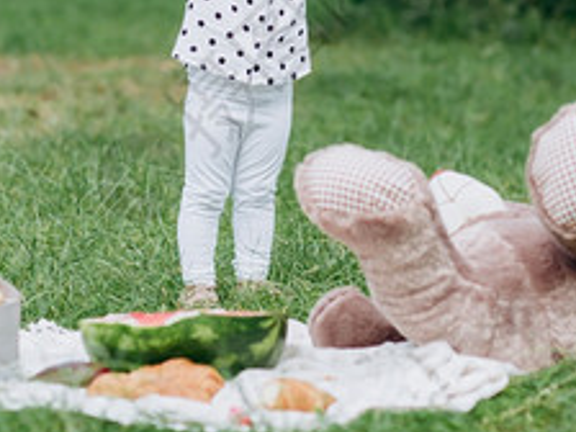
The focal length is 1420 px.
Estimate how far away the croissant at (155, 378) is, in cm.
322.6
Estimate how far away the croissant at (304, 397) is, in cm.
316.8
